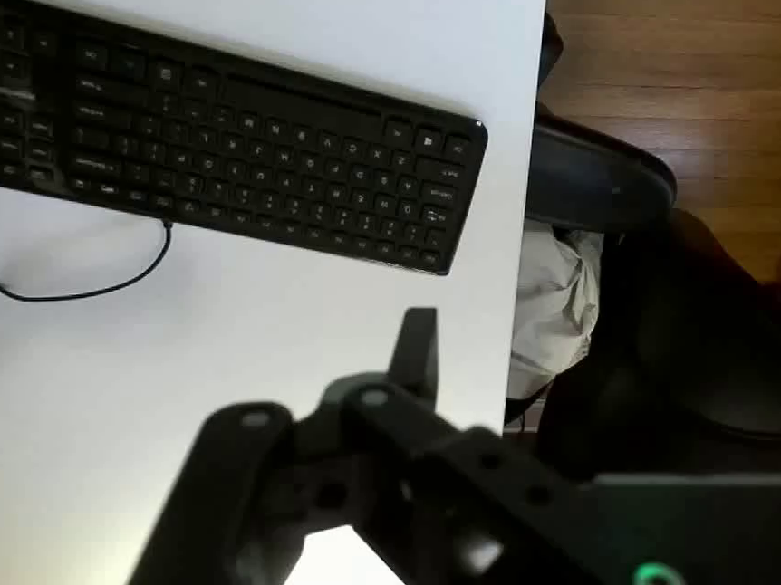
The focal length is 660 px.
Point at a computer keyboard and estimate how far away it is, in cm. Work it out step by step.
Location: (265, 137)
Opposite edges: (151, 218), (198, 45)
Size in the image = √((198 − 151)² + (218 − 45)²) = 179 px
Actual size ≈ 13.7 cm
Distance = focal length × actual size ÷ size in the image = 660 × 13.7 ÷ 179 = 50.5 cm
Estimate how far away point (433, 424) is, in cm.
10.5
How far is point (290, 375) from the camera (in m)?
0.62
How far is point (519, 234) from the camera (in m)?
0.58
